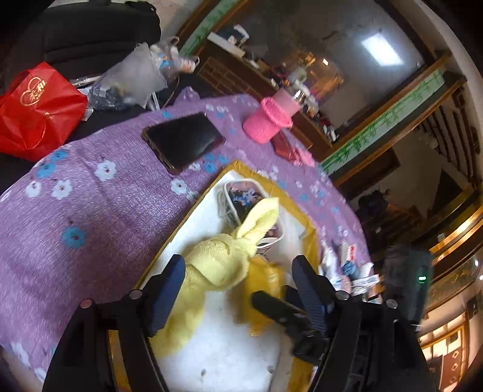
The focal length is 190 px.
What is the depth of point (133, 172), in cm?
17.4
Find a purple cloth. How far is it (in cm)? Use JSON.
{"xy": [91, 217], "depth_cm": 12.5}
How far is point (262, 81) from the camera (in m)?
0.985
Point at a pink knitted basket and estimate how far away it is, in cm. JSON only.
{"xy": [269, 121], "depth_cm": 39.0}
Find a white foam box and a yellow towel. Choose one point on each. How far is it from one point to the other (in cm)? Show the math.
White foam box: at (229, 347), depth ~ 14.4 cm
Yellow towel: at (217, 262), depth ~ 14.0 cm
Difference in the image plane ~ 9.4 cm
Depth difference = 14.4 - 14.0 = 0.4 cm
Straight-line distance = sqrt(difference in the image plane**2 + depth difference**2) = sqrt(9.4**2 + 0.4**2) = 9.4 cm
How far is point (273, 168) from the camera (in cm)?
42.2
